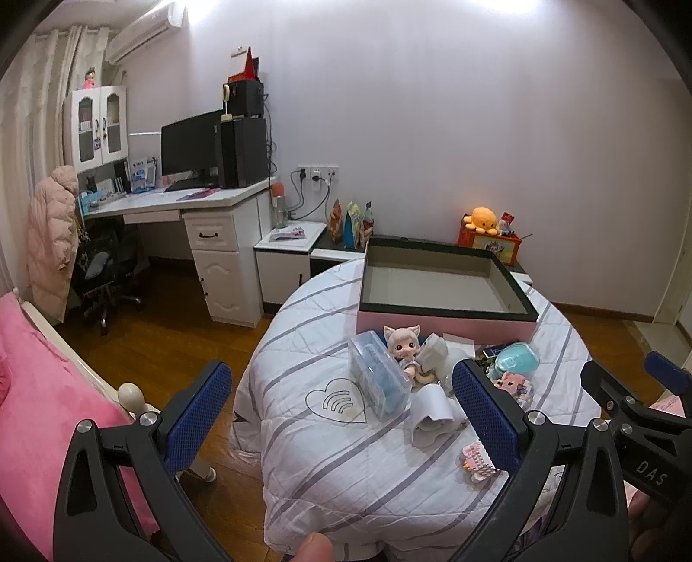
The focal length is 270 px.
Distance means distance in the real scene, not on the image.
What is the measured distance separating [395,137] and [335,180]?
42.5cm

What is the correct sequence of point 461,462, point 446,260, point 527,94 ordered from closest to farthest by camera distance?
point 461,462 → point 446,260 → point 527,94

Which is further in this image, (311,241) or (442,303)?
(311,241)

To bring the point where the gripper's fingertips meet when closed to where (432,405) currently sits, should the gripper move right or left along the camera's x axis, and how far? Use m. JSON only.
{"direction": "right", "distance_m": 0.089}

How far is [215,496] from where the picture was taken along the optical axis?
63.4cm

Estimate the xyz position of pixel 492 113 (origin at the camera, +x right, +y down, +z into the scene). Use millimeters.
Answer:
(838, -934, 1055)

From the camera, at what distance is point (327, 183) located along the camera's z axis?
144.4 cm

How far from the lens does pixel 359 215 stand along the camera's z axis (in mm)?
1296

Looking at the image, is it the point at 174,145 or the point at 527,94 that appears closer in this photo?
the point at 527,94

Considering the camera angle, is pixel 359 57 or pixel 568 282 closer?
pixel 359 57

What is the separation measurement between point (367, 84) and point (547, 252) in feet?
4.952

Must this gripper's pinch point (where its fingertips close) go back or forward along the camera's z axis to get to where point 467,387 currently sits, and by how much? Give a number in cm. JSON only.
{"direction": "back", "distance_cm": 4.1}

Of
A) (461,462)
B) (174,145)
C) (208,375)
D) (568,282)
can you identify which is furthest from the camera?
(568,282)

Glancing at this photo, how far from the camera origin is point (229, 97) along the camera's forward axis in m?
0.994

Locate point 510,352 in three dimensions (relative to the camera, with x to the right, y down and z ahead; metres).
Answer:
(0.231, 0.092, 0.299)

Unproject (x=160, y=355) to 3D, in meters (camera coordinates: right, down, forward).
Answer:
(-0.984, 0.387, 1.187)

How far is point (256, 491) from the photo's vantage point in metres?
0.681

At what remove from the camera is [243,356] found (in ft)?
4.063

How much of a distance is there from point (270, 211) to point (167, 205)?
58.0cm

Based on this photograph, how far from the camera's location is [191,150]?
1.291 metres

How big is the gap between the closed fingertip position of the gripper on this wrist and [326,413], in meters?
0.169

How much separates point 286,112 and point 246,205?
62.3cm

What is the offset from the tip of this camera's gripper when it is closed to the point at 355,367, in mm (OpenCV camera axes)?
(18, 58, 160)

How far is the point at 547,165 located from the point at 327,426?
1.733m

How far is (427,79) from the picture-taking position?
1.045 meters

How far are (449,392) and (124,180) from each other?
2582 millimetres

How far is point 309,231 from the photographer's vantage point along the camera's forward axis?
1.461 m
